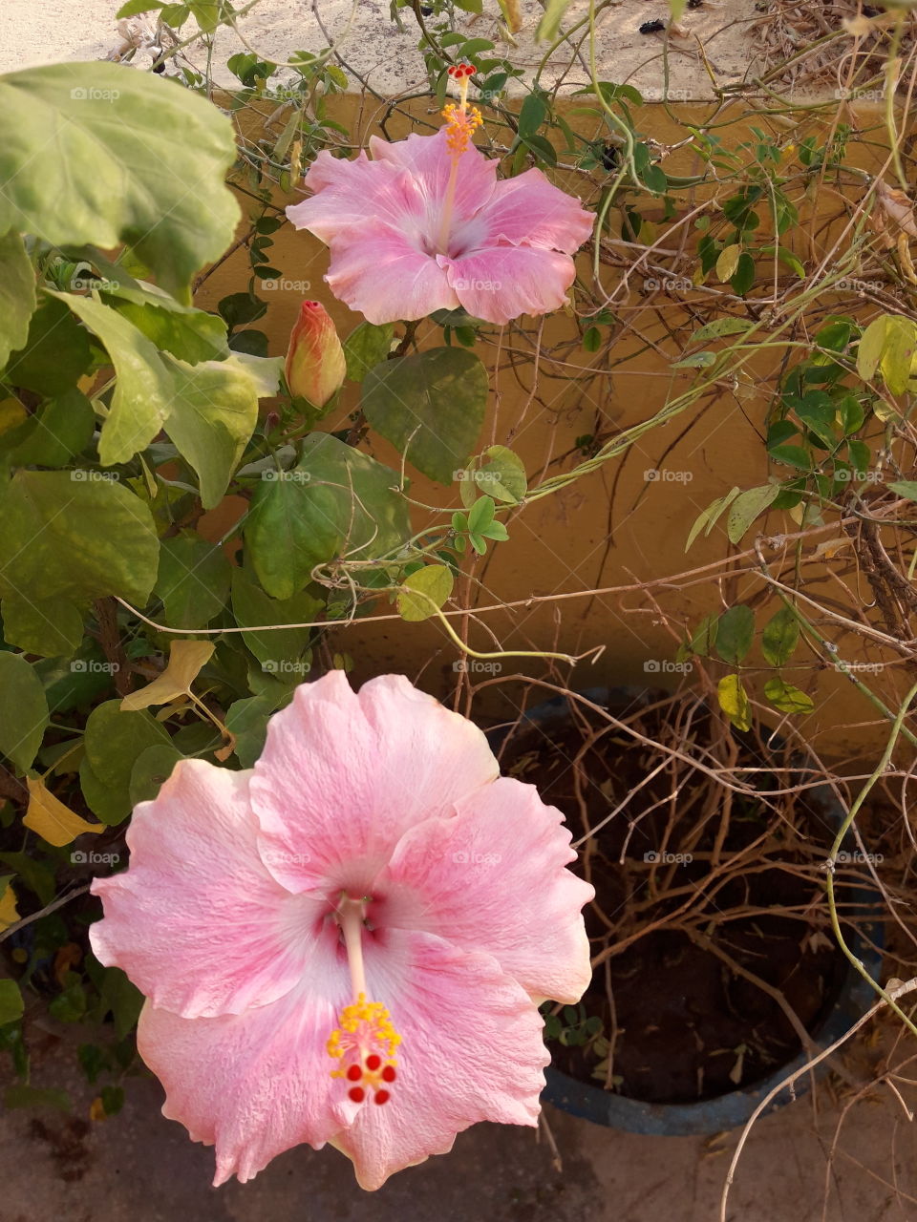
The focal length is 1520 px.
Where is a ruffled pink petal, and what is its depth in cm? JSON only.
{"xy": [445, 1055], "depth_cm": 46.7}
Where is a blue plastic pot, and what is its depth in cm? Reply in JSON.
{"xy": [752, 1094], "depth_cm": 75.4}
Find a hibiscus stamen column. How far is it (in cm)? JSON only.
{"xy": [361, 1021], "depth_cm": 45.1}
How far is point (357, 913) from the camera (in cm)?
48.2
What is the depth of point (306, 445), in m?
0.566
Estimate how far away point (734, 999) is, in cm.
81.7
